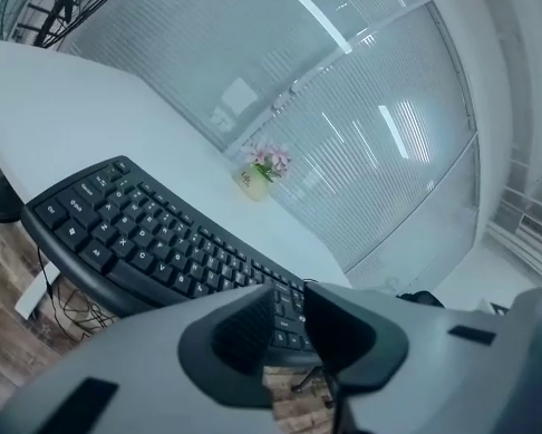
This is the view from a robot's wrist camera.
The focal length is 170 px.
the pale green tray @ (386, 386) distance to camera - Not in the image
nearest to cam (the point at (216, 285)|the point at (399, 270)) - The point at (216, 285)
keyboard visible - Yes
